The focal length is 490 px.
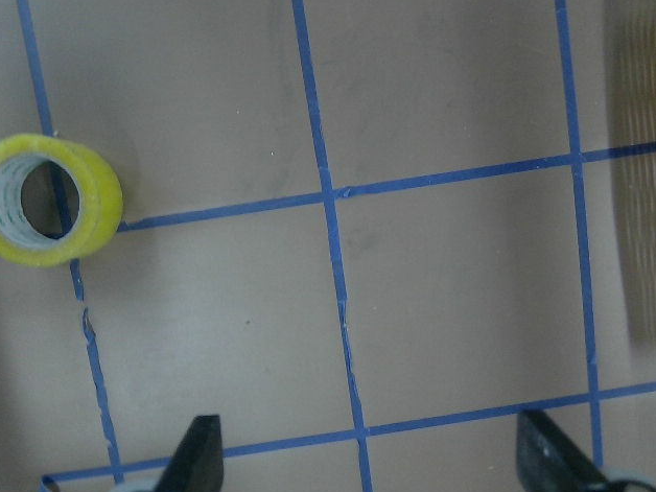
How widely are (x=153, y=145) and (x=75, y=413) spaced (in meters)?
0.272

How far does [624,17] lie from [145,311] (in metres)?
0.525

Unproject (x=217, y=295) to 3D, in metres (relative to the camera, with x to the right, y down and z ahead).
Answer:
(-0.105, 0.047, 0.466)

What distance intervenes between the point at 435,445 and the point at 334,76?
1.226 ft

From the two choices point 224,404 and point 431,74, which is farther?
point 224,404

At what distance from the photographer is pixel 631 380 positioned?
1.601 ft

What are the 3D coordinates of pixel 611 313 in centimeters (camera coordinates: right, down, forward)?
(28.1, 6.7, 47.8)

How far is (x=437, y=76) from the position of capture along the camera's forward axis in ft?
1.463

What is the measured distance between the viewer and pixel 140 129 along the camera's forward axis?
445mm

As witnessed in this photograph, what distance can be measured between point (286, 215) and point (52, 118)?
0.230 m

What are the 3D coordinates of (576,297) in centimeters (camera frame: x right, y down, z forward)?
(24.4, 5.0, 47.5)

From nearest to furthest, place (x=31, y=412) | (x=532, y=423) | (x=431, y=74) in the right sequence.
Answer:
(x=532, y=423) < (x=431, y=74) < (x=31, y=412)

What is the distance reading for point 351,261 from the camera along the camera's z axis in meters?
0.465

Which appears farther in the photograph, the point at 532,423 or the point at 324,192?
the point at 324,192

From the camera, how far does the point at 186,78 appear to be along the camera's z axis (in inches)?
17.33

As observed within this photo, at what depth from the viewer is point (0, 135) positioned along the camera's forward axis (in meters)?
0.444

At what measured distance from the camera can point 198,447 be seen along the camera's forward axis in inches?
4.88

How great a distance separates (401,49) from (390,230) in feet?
0.542

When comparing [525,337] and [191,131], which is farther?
[525,337]

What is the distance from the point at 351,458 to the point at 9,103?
0.467 metres

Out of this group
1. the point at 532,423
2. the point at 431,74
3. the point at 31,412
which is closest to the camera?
the point at 532,423

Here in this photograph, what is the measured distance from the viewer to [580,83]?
450 millimetres

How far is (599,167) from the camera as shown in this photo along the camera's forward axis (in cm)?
46.0
